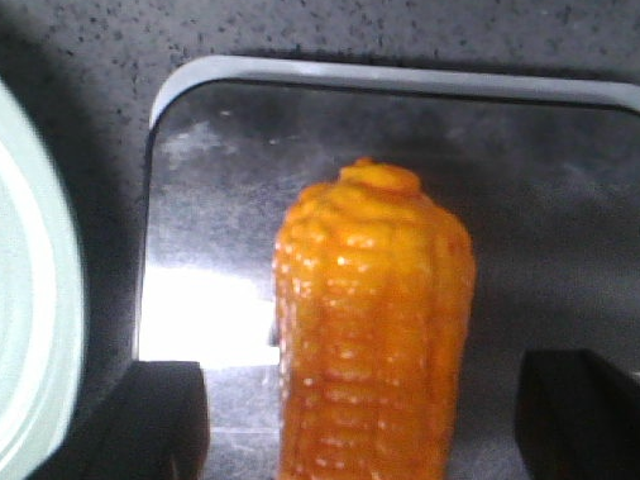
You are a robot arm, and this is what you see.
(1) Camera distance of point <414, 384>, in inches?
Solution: Somewhere near 4.9 in.
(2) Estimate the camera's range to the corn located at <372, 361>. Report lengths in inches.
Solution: The depth is 4.9 in.
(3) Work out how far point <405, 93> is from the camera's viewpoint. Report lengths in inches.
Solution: About 6.2 in from the camera.
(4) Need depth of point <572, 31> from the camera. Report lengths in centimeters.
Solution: Point <572, 31> sits about 18.3 cm away.
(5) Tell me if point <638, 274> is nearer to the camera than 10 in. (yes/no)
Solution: yes
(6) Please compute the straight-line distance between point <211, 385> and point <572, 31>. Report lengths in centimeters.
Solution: About 14.5 cm.
